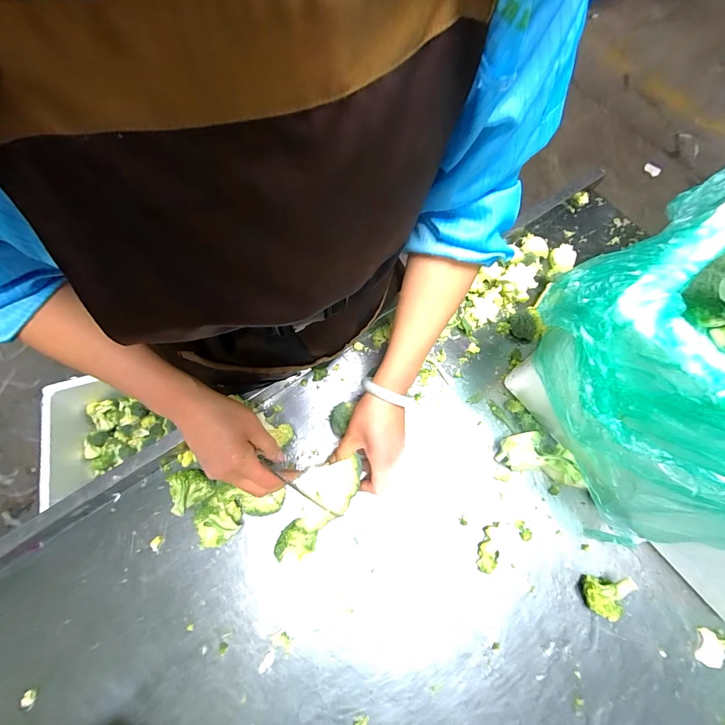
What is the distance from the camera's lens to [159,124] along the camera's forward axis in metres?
0.141

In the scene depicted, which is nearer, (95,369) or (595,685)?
(95,369)

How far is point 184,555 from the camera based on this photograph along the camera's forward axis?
430 mm

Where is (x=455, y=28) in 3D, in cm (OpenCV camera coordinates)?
(4.4, -16.0, 15.9)

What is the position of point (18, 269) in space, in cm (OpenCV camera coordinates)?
(-28.0, -7.6, 27.0)

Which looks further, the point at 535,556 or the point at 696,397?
the point at 535,556

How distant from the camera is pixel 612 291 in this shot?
309 millimetres

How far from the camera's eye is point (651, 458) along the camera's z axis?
1.003ft

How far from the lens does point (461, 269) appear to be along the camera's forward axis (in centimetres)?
35.4

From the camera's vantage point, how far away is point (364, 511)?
0.458 meters

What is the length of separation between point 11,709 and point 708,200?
0.976 m

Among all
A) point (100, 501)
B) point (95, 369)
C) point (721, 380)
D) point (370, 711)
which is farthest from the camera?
point (100, 501)

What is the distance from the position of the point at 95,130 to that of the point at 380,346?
17.27 inches

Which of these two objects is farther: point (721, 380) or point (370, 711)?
point (370, 711)

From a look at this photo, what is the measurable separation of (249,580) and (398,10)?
1.743 ft

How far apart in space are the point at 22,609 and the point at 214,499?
263mm

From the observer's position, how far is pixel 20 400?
1225 millimetres

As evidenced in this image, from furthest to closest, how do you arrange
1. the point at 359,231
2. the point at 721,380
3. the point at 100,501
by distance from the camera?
the point at 100,501, the point at 721,380, the point at 359,231

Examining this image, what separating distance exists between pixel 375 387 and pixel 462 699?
381mm

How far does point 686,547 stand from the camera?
0.393 meters

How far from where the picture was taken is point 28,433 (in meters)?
1.179

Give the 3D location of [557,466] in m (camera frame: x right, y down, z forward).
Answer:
(0.266, 0.143, 0.453)

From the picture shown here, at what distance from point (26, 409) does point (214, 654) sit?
4.385 ft
